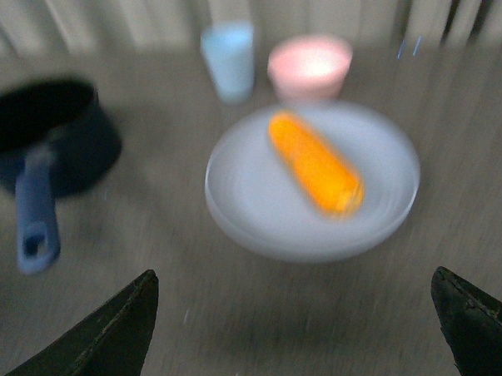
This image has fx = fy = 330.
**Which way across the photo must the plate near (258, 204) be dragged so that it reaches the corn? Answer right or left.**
right

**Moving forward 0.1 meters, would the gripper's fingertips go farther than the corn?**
Nope

